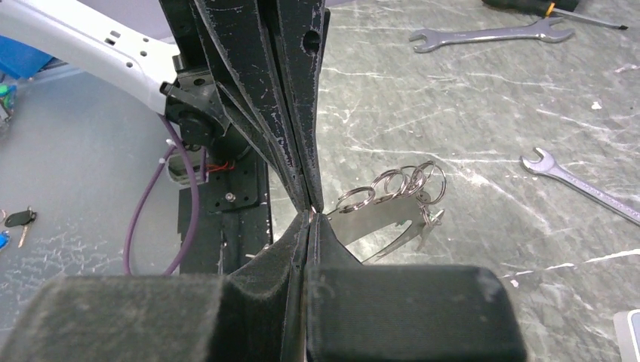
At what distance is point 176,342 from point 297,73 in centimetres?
11.7

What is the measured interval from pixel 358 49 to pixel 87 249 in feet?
1.622

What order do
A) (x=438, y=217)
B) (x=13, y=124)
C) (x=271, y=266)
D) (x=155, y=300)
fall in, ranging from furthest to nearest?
(x=13, y=124) > (x=438, y=217) > (x=271, y=266) > (x=155, y=300)

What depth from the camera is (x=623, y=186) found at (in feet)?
1.185

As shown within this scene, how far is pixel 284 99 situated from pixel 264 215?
11.88 inches

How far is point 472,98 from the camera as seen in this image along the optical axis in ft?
1.469

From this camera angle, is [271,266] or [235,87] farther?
[235,87]

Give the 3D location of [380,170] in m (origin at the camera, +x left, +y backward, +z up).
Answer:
(-0.070, -0.424, 0.012)

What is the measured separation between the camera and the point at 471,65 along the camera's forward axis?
0.473m

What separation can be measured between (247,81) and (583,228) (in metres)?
0.392

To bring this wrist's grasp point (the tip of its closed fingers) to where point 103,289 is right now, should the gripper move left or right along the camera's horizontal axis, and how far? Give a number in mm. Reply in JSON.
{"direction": "left", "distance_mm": 17}

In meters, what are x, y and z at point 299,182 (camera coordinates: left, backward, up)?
(0.012, -0.151, -0.002)

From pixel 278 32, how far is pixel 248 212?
329 mm

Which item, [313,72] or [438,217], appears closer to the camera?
[313,72]

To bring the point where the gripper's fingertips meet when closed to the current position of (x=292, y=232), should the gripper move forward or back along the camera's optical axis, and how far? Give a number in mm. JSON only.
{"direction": "back", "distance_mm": 35}

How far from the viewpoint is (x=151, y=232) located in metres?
0.437

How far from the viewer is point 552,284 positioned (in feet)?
1.086

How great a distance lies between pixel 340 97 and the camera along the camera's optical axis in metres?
0.489

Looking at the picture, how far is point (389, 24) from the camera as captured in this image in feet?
1.773

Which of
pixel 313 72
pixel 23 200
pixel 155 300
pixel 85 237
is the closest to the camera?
pixel 155 300

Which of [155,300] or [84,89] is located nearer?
[155,300]

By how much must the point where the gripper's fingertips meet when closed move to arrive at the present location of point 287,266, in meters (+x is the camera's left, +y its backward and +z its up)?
(0.004, 0.066, -0.004)

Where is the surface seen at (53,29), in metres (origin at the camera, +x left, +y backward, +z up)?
(0.255, -0.303, 0.140)

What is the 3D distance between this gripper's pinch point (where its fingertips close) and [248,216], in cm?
29.2

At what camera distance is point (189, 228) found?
1.264ft

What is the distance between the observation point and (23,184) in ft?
1.704

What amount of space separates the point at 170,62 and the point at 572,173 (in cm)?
46.5
